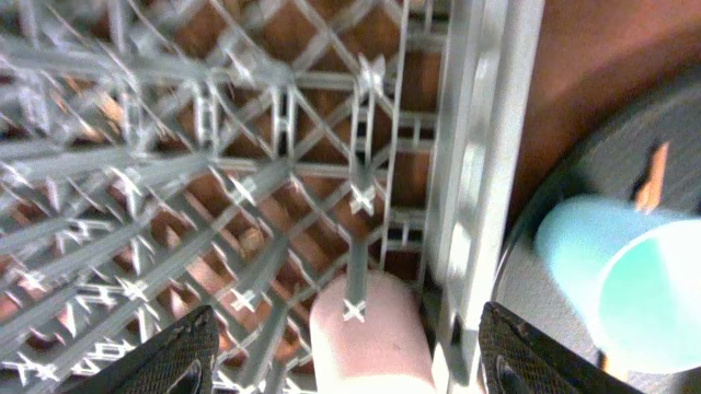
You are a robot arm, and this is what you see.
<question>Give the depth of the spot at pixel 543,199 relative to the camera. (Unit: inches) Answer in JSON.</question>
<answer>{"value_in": 9.2}</answer>
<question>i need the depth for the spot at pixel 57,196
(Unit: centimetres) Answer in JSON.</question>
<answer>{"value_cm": 24.5}</answer>
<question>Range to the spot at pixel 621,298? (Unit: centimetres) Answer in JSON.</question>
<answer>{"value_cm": 20.9}</answer>
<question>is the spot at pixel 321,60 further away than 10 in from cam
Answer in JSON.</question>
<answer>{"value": false}</answer>
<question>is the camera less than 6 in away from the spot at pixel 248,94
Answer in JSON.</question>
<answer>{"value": false}</answer>
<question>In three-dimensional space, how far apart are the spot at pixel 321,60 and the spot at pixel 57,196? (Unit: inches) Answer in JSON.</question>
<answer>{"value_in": 8.1}</answer>
